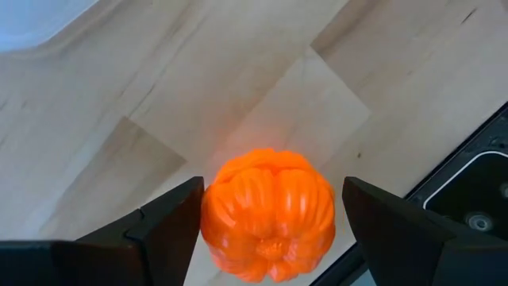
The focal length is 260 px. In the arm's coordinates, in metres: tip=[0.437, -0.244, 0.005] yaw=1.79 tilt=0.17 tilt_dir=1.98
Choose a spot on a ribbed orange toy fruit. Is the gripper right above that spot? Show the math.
Ribbed orange toy fruit: pixel (268, 210)
Going straight down, the gripper lands at: (279, 190)
Gap right in the image ~ -0.010 m
Gap up in the image ~ 0.004 m
Image right, in the arm's axes = (cos(yaw), sin(yaw)) = (cos(1.79), sin(1.79)) = (-0.217, 0.976)
Image up, in the arm's axes = (-sin(yaw), cos(yaw)) = (-0.976, -0.217)
Move = gap right * image right + gap up * image up = -0.010 * (-0.217, 0.976) + 0.004 * (-0.976, -0.217) = (-0.002, -0.011) m
Goal = tip + move = (0.437, -0.244) + (-0.002, -0.011) = (0.435, -0.255) m
Distance to move = sqrt((-0.002)**2 + (-0.011)**2) = 0.011 m
Lined up (within 0.02 m)? 0.011 < 0.02, so yes
